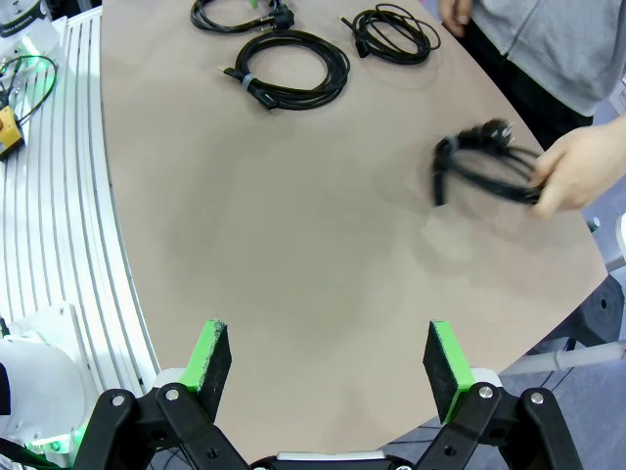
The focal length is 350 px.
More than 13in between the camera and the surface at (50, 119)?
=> Yep.
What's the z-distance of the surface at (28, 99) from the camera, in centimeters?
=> Roughly 56.9cm.
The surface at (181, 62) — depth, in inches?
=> Roughly 17.5in.
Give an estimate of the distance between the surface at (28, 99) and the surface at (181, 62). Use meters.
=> Roughly 0.479m.
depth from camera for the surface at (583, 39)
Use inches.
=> Roughly 14.5in.
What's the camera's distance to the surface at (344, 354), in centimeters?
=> Roughly 33.3cm.
